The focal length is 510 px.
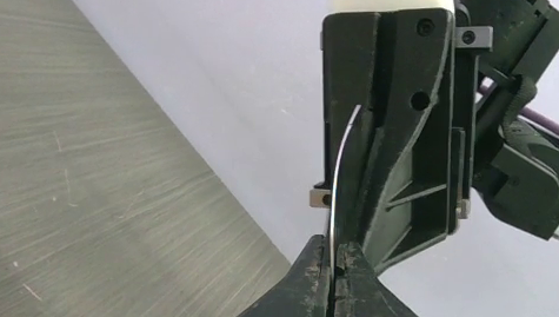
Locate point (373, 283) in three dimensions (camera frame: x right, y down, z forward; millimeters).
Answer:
(20, 26, 104)

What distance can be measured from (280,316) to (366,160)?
0.114 m

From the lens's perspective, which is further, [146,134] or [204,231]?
[146,134]

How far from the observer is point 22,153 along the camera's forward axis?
47.7 centimetres

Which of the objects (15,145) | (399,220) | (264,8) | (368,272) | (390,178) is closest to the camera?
(368,272)

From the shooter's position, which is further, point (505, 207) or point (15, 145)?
point (15, 145)

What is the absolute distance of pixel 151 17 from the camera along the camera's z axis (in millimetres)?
763

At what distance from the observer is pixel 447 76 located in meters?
0.212

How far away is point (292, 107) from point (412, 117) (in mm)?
532

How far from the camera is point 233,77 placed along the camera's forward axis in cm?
74.2

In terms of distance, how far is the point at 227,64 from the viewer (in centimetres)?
74.2

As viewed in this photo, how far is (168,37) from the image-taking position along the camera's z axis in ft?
2.492

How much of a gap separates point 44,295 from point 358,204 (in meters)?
0.301

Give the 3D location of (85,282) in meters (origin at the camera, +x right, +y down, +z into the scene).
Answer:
(-0.155, 0.101, 0.426)

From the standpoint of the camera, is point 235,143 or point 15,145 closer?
point 15,145

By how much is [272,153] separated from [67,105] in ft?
0.901

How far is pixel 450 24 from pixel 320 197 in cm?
10.8

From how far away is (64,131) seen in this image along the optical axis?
0.547 meters

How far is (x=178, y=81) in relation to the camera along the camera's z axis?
30.08 inches

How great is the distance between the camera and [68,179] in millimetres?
499

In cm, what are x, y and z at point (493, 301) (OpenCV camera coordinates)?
(31.4, 20.8, 70.3)

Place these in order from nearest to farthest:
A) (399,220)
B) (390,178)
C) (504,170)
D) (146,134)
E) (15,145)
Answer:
(390,178) < (399,220) < (504,170) < (15,145) < (146,134)

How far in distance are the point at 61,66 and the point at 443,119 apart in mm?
529
